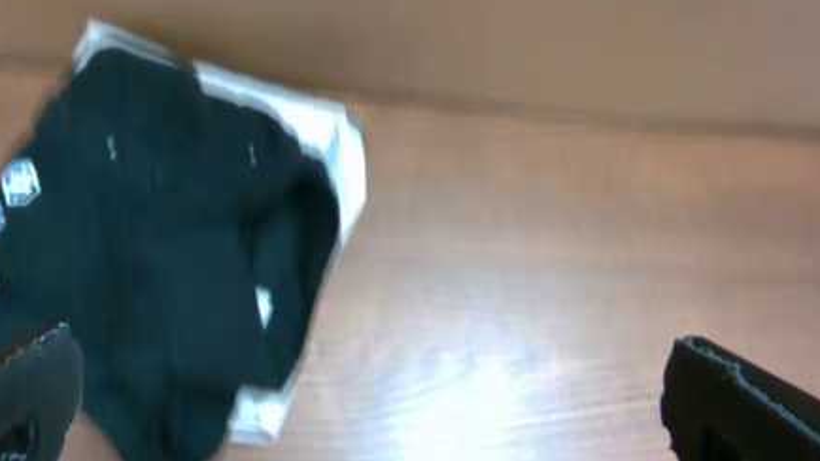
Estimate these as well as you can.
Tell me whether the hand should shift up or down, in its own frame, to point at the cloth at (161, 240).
In gripper coordinates, the vertical direction toward the cloth at (161, 240) is down.
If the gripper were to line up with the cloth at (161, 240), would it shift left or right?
The cloth at (161, 240) lies to the gripper's left.
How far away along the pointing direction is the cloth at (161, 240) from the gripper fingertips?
Ignoring sideways offset, the cloth at (161, 240) is ahead of the fingertips along the gripper's axis by 26.0 cm.
